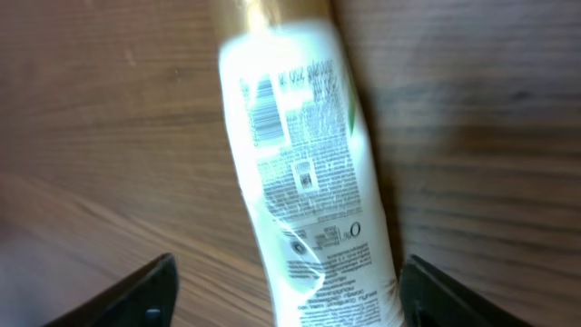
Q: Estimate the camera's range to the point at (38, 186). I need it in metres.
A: That's 0.313 m.
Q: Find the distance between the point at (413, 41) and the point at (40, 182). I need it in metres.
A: 0.372 m
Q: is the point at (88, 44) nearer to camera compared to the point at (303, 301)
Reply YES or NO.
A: NO
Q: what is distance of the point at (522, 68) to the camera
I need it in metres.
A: I'd estimate 0.106 m.
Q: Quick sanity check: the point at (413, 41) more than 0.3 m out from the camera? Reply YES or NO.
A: NO
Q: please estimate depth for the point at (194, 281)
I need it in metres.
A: Approximately 0.226 m.
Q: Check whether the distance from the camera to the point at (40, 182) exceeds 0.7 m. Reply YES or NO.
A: NO
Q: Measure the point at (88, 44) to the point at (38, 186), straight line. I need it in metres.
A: It comes to 0.192 m.
